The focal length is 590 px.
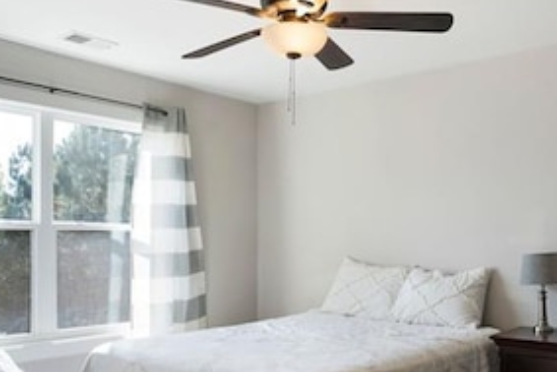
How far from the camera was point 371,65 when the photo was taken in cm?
405

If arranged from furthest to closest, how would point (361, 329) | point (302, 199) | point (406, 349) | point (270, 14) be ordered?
point (302, 199) > point (361, 329) > point (406, 349) > point (270, 14)

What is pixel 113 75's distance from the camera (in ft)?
13.8

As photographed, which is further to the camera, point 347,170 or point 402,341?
point 347,170

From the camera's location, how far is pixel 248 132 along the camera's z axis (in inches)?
202

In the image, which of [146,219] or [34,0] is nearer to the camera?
[34,0]

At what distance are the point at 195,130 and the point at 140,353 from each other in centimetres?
224

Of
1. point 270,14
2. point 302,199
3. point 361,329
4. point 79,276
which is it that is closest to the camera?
point 270,14

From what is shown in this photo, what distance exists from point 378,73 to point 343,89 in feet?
1.43

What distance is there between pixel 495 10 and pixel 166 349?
7.78ft

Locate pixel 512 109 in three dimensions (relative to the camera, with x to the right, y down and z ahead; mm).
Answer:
(1488, -477, 3680)

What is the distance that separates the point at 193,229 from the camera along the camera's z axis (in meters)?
4.40

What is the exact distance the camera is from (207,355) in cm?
271

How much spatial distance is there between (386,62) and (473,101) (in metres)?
0.63

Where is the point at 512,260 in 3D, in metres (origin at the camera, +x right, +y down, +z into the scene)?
(1.48, 0.47, 3.59)

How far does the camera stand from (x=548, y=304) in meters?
3.41

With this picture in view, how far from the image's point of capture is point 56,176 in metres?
3.95

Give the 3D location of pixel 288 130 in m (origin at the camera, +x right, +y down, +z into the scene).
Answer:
(0.10, -0.44, 4.95)

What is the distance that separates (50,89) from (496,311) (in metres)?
3.13

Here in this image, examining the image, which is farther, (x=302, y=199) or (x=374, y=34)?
(x=302, y=199)

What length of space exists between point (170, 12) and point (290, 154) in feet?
6.52

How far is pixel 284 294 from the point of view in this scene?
488 cm

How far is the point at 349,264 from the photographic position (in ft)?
14.1
